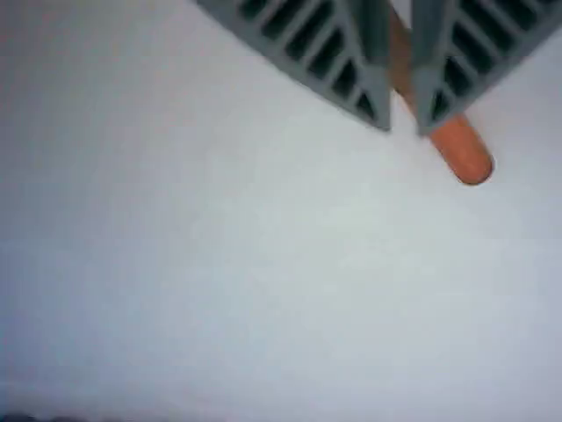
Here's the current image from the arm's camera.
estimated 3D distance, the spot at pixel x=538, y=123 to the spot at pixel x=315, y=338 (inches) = 6.9
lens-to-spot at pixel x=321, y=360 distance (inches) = 6.9
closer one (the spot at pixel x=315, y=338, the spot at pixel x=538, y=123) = spot at pixel x=315, y=338
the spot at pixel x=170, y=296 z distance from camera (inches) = 7.2
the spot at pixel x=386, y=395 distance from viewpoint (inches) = 6.7
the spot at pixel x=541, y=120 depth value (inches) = 8.9
